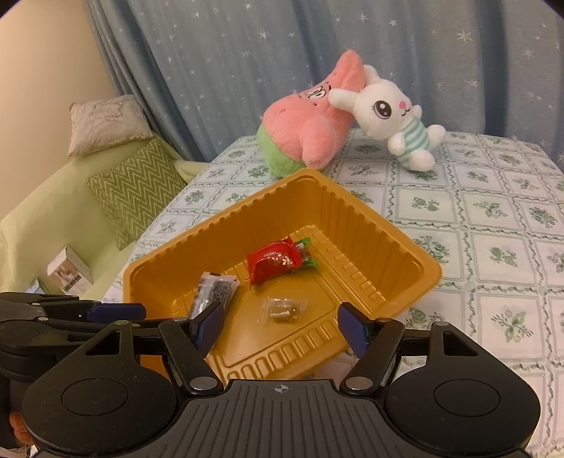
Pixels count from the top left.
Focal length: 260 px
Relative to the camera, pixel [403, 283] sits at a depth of 21.4 cm.
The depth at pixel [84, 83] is 101.9 cm.
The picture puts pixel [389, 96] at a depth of 34.0 cm.
